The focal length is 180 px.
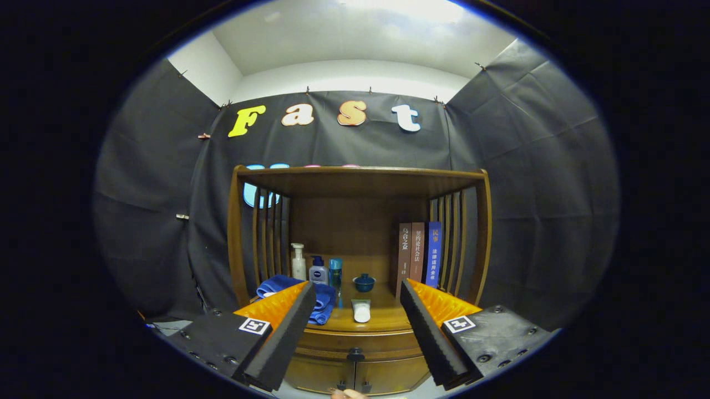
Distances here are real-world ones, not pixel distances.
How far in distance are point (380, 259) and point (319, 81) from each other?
71.81 inches

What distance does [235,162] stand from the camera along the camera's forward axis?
103.0 centimetres

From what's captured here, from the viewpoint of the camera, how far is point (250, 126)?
109.7cm

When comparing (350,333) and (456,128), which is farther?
(456,128)

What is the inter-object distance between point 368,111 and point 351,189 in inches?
43.52

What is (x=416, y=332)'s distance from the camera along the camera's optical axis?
0.082m

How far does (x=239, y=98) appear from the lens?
121.3 cm

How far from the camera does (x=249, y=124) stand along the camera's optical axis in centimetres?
110.4

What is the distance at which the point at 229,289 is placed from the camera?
0.910m

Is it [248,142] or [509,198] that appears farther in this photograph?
[248,142]

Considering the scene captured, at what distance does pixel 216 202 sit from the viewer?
0.958 metres

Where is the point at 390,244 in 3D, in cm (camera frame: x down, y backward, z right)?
(15.8, -65.4, 11.5)

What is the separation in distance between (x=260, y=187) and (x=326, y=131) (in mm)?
915

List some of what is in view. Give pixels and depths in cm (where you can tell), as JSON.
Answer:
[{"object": "small blue lidded cup", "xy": [364, 281], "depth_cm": 53.2}, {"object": "folded blue towel", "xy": [323, 302], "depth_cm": 35.6}, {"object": "dark round knob", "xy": [355, 352]}, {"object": "top board", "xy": [360, 177], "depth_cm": 37.0}, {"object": "countertop", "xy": [383, 318], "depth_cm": 35.8}, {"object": "white tube", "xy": [361, 310], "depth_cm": 38.4}]

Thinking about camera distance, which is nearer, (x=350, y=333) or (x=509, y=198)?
(x=350, y=333)

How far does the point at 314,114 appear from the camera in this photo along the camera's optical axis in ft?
3.891

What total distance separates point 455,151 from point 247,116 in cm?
170.3

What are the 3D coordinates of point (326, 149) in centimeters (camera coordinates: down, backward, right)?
(-44.3, -115.1, -21.5)
